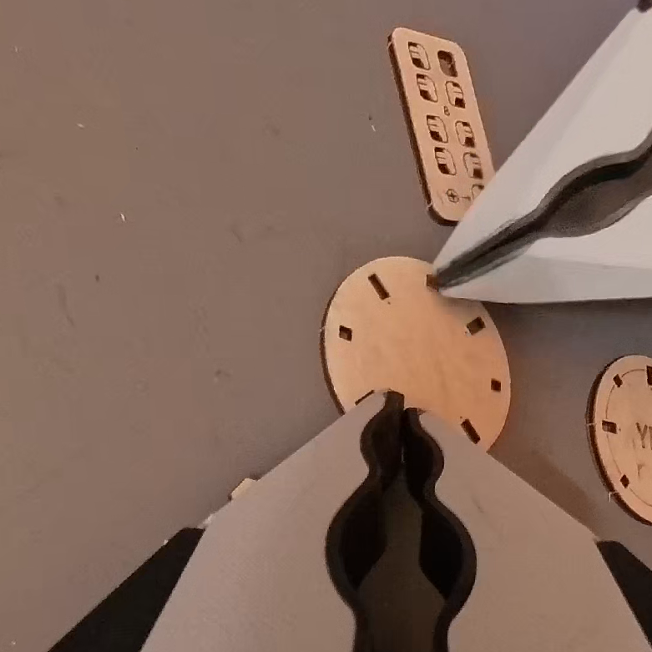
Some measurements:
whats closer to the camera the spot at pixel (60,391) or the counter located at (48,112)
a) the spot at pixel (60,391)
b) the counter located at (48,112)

a) the spot at pixel (60,391)

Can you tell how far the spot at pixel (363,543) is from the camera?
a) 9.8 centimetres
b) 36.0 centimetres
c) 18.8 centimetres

a) 9.8 centimetres

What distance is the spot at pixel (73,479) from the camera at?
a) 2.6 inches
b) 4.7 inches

b) 4.7 inches

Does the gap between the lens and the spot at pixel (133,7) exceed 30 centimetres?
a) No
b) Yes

a) No

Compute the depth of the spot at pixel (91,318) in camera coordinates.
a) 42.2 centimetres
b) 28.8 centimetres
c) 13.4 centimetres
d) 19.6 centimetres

c) 13.4 centimetres

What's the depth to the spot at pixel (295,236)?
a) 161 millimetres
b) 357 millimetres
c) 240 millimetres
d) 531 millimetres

a) 161 millimetres

